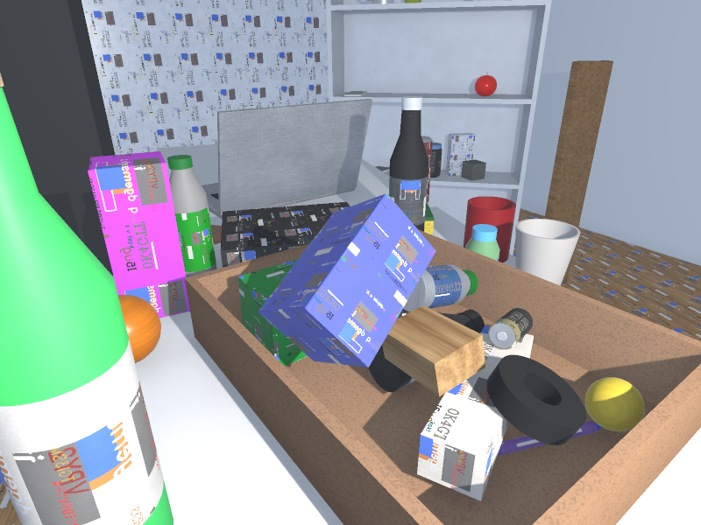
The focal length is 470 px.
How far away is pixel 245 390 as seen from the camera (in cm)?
42.3

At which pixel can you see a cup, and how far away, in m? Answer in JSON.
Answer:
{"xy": [545, 251], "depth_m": 0.570}

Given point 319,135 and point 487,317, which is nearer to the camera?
point 487,317

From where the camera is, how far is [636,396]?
14.36 inches

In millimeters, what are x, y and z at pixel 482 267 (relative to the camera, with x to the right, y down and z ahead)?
(153, 6, 539)

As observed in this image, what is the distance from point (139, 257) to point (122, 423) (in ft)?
1.038

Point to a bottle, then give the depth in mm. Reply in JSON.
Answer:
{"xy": [191, 217], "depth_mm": 618}

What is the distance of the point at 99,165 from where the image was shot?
0.492m

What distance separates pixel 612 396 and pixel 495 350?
97 millimetres

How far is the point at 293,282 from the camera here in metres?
0.372

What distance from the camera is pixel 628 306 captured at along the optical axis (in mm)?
2099

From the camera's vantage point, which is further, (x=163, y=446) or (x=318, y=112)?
(x=318, y=112)

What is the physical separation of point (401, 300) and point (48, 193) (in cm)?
151.8

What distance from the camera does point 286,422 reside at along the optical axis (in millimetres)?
357

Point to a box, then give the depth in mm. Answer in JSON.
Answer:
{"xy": [350, 283], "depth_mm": 343}

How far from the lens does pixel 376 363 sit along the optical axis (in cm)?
43.9

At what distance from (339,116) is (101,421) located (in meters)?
0.782

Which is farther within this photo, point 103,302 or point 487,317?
point 487,317

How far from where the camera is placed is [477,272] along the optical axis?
1.798 feet

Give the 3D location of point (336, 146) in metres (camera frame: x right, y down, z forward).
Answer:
(-0.030, -0.239, 0.958)
